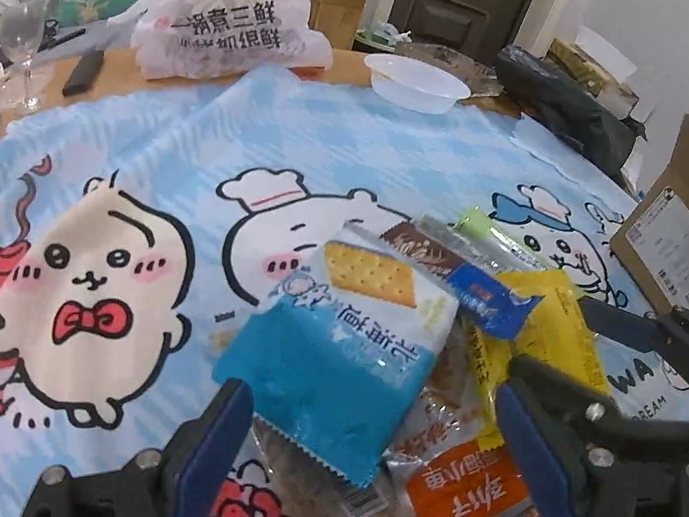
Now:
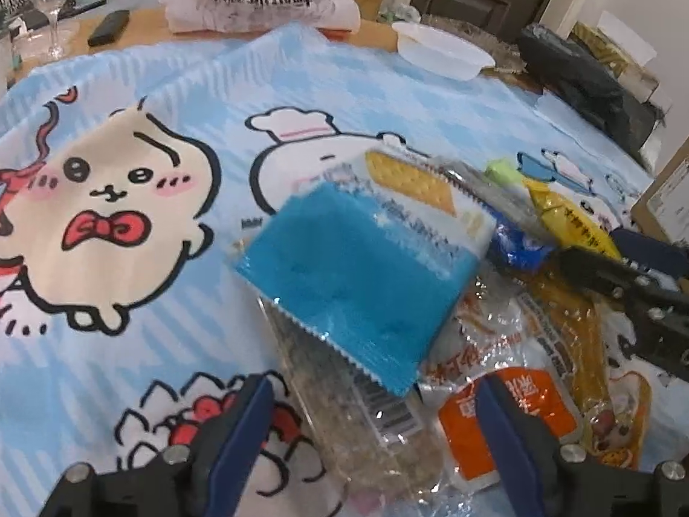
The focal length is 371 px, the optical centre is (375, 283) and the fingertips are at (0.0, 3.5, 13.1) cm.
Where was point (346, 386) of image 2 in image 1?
[318, 475]
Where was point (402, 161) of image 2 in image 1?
[363, 248]
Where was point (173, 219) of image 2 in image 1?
[153, 308]
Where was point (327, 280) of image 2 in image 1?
[292, 389]
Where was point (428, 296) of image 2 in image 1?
[385, 402]
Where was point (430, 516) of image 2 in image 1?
out of view
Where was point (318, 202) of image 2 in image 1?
[279, 318]
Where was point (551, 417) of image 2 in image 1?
[509, 484]
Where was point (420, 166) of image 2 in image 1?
[382, 249]
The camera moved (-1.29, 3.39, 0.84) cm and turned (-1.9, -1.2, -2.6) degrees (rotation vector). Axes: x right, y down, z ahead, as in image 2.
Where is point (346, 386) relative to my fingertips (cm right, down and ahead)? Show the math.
In image 1: (318, 475)
Lens distortion: too large to triangulate
Estimated depth ≈ 12.8 cm
Right of the camera = (x - centre x) * depth / focal length = (346 - 375) * 12.8 / 371 = -1.0 cm
Down from the camera = (y - centre y) * depth / focal length = (386 - 283) * 12.8 / 371 = 3.6 cm
From the fingertips = (right, down, depth) - fingertips = (-1.0, 3.6, 12.8) - (0.0, 3.5, 13.1) = (-1.0, 0.1, -0.3) cm
Is that point where the fingertips would close? yes
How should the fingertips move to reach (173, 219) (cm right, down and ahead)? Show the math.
In image 1: (153, 308)
Lens distortion: too large to triangulate
Estimated depth ≈ 16.3 cm
Right of the camera ≈ -10.0 cm
Down from the camera ≈ -3.2 cm
From the fingertips = (right, down, depth) - fingertips = (-10.0, -3.2, 16.3) - (0.0, 3.5, 13.1) = (-10.0, -6.7, 3.2) cm
Is that point where the fingertips would close? no
